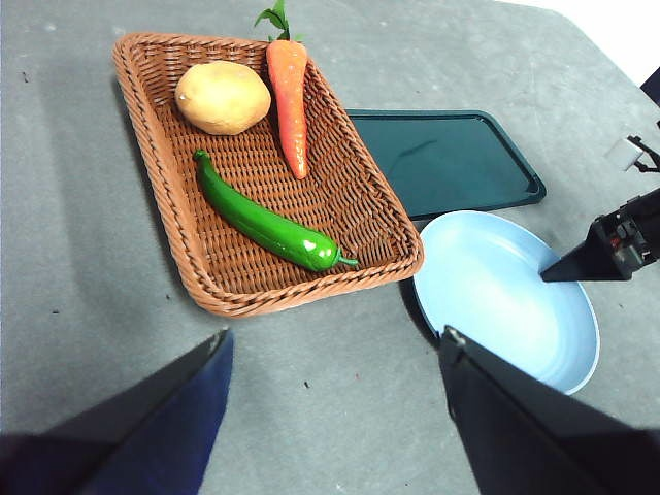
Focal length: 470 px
Input: Treated as a south-up map, would the potato lie to the north of the dark-green pepper seen at 270,224?
Output: No.
Input: With pixel x increasing to the right, is the image centre's x minus the potato's x-coordinate negative or positive?
Output: Positive.
Input: Would the potato mostly fit inside a crop of the image's right half?
Output: No.
Input: If your eyes travel up the frame, which of the carrot or the dark-green pepper seen at 270,224 is the final one they meet?
Output: The carrot.
